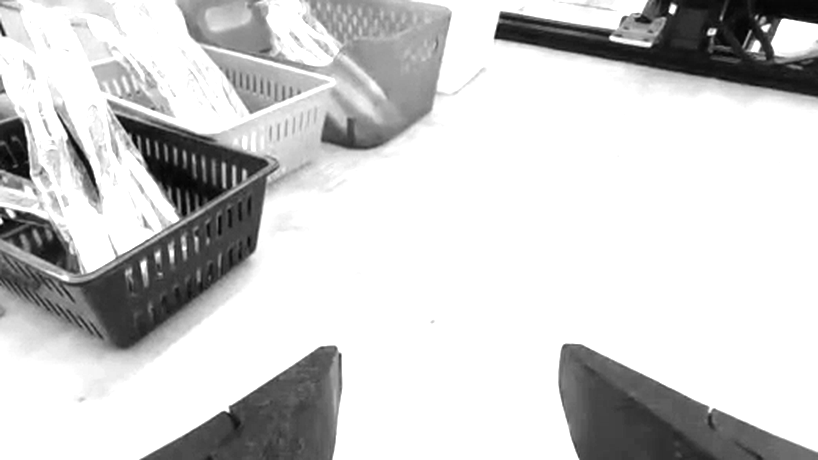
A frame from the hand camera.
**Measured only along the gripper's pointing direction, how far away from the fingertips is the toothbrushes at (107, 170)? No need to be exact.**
0.16 metres.

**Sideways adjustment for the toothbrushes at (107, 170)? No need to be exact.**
Left by 0.16 metres.

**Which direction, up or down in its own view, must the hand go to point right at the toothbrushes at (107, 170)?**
Up.

